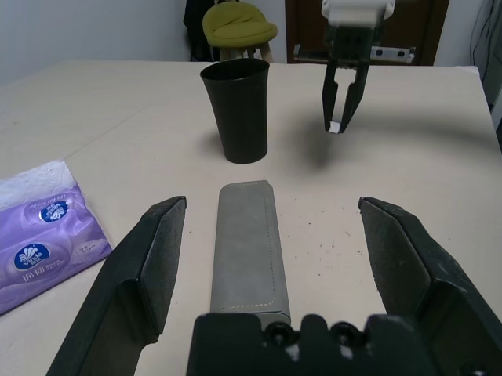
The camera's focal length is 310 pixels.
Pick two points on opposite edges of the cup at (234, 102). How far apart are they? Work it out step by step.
Real size ≈ 13.0 cm
Opposite edges: (234, 59), (234, 162)
Size in pixels = 162 − 59 = 103 px
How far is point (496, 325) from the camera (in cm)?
6.6
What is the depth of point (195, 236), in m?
0.313
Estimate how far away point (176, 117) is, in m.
0.557
